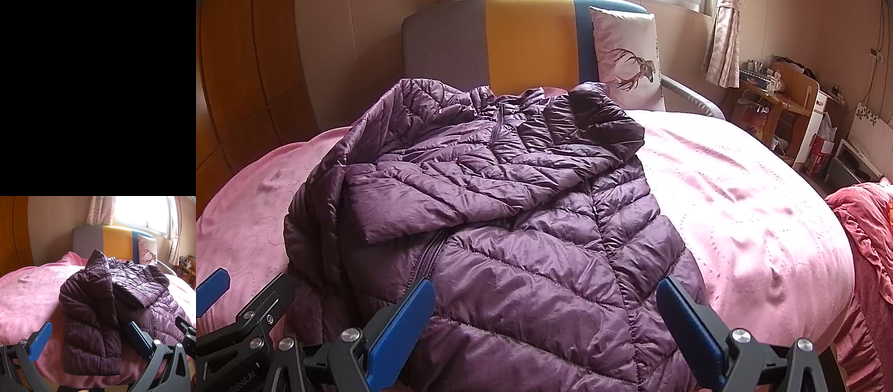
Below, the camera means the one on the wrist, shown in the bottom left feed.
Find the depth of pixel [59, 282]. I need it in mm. Close to 412 mm.
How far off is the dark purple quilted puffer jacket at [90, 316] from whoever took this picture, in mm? Somewhere near 197 mm.
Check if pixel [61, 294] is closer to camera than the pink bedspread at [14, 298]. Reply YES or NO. YES
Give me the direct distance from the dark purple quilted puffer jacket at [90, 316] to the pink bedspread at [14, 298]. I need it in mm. About 385 mm, straight-line.
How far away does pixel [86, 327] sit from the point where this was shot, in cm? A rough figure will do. 18 cm, roughly.
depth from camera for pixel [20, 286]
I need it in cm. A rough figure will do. Estimated at 39 cm.
